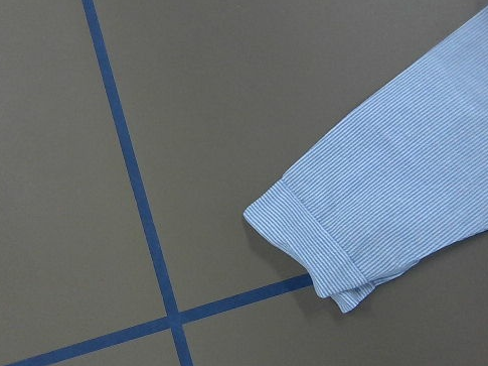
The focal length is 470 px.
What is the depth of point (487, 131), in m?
0.387
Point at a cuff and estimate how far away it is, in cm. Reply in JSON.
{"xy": [277, 215], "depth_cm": 38.3}
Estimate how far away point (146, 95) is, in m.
0.414
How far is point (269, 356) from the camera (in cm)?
37.5
